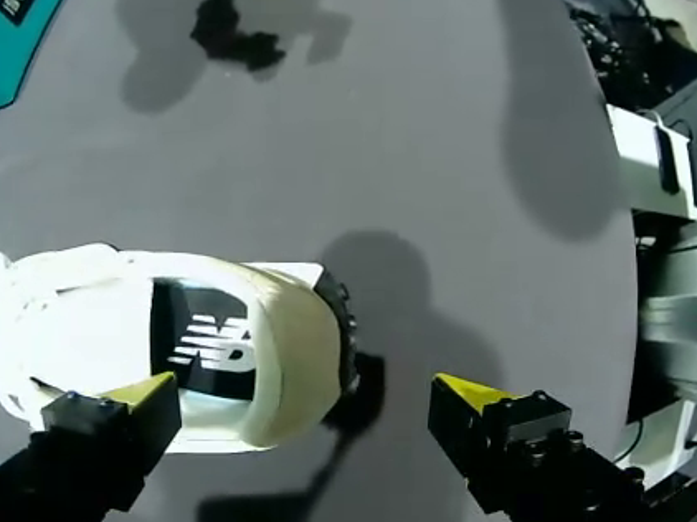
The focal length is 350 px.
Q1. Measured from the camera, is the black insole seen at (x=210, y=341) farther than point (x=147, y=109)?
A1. No

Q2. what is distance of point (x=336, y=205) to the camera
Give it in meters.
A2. 0.224 meters

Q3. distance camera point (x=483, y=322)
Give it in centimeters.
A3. 22.2 centimeters

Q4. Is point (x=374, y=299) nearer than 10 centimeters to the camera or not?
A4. No

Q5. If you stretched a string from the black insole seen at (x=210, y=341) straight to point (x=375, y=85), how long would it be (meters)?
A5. 0.207 meters

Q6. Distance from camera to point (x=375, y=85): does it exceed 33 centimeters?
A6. No

